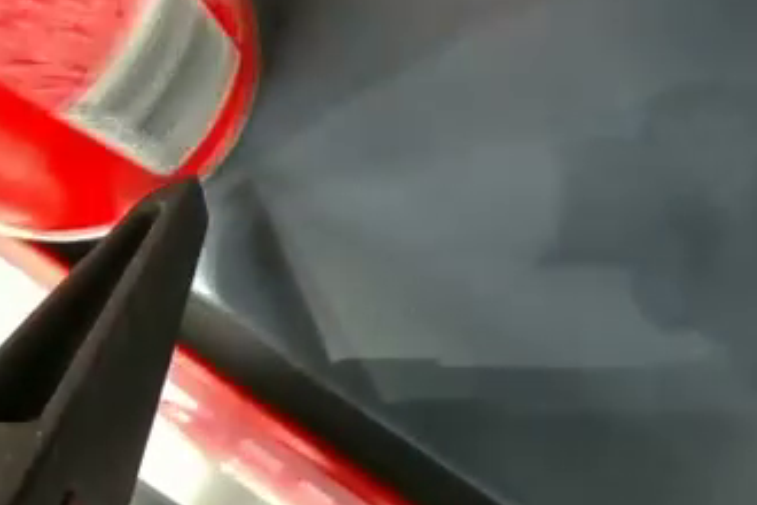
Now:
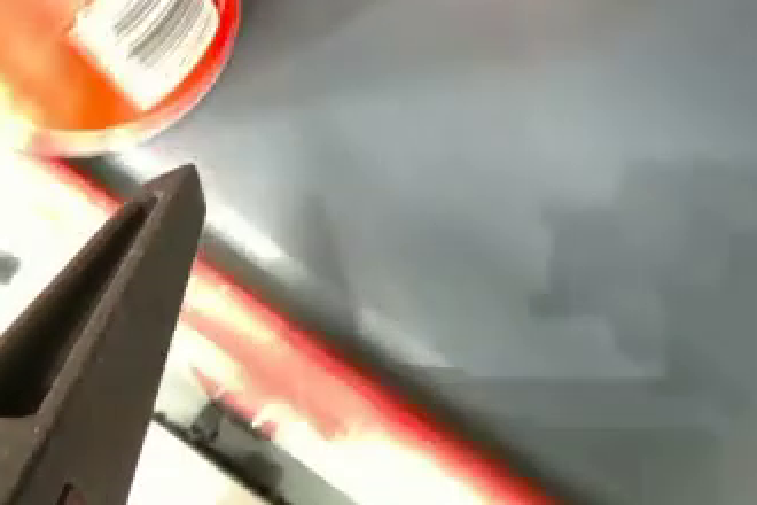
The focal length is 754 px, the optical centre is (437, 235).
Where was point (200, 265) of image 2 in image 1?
hidden
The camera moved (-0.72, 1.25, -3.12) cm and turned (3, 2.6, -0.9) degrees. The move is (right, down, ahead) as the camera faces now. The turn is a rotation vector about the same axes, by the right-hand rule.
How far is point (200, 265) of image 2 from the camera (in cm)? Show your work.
Match in image 1: hidden, so can't triangulate
Depth by eye: about 15.6 cm
